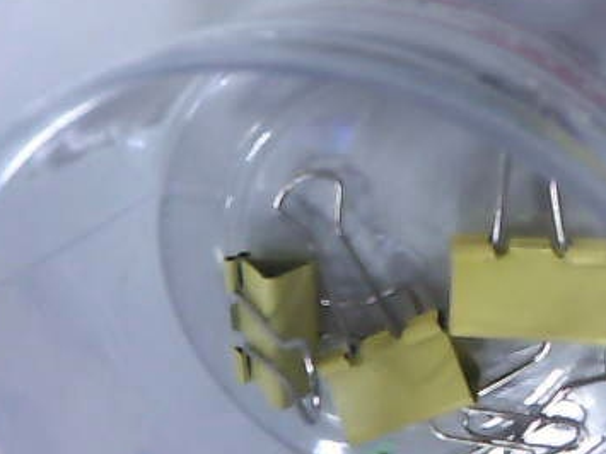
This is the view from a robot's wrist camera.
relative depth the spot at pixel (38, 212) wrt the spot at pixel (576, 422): 0.9 in
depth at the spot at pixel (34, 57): 6.1 in
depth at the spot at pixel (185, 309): 6.5 in
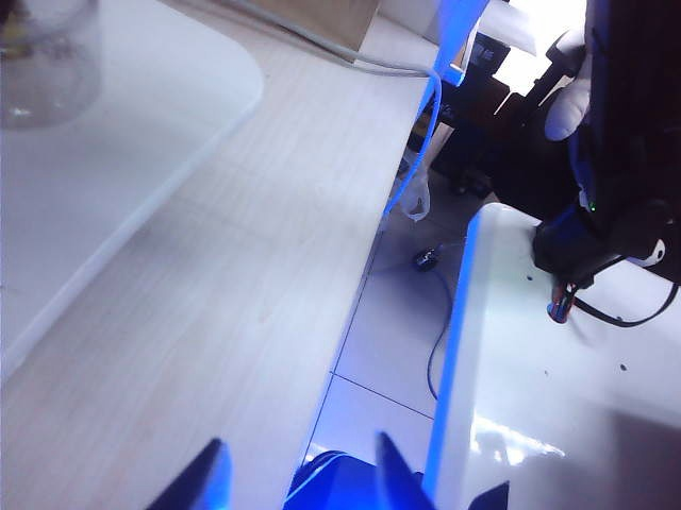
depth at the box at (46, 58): 12.1 in
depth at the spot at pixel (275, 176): 15.8 in
